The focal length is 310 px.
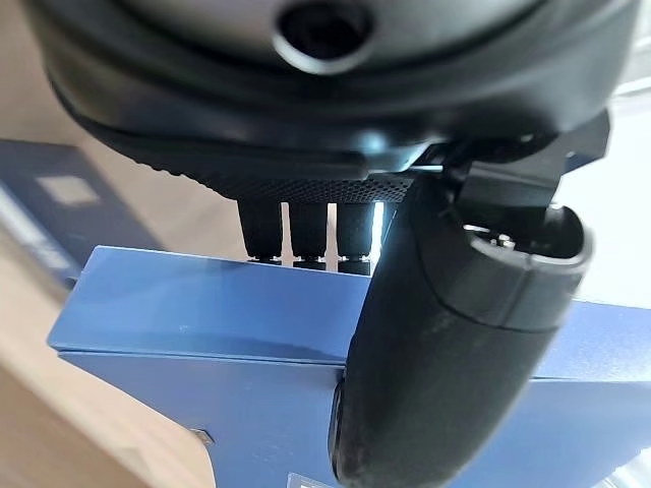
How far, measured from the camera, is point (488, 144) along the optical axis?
2.12 inches

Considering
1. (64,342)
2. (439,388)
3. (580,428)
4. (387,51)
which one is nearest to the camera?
(387,51)

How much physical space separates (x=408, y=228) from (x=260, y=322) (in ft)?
0.201

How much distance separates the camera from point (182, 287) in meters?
0.100

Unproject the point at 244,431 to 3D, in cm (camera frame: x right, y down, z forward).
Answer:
(-4.2, 7.9, 13.8)

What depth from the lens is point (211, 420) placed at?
5.15 inches

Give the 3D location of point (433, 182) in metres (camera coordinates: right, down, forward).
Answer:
(0.019, -0.014, 0.061)

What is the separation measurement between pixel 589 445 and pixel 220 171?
197 mm

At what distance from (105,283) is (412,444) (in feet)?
0.329

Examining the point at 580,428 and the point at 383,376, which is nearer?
the point at 383,376

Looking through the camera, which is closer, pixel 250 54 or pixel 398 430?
pixel 250 54

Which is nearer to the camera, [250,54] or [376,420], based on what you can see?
[250,54]

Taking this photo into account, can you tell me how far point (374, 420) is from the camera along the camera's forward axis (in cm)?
7.4

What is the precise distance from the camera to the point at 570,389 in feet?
0.370

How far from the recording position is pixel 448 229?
54 millimetres

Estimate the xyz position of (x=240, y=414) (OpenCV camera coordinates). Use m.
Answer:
(-0.041, 0.065, 0.127)

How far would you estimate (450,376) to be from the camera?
0.061m

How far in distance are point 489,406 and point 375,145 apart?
0.057 m

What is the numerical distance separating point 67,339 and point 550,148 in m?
0.129

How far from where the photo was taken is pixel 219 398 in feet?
0.382

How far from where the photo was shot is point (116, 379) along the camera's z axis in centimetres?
10.1

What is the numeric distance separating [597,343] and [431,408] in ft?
0.303

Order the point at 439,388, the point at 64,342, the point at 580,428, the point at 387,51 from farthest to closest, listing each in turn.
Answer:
the point at 580,428 → the point at 64,342 → the point at 439,388 → the point at 387,51
